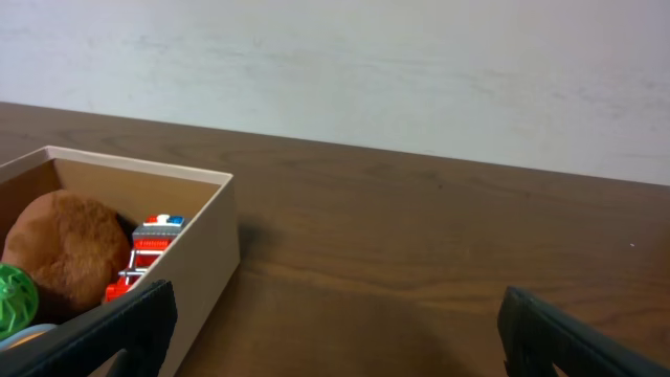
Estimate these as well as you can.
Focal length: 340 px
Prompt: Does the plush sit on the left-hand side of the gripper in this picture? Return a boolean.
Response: True

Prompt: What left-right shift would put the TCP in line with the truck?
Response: 13.7 cm left

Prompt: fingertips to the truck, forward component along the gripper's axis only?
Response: About 13.7 cm

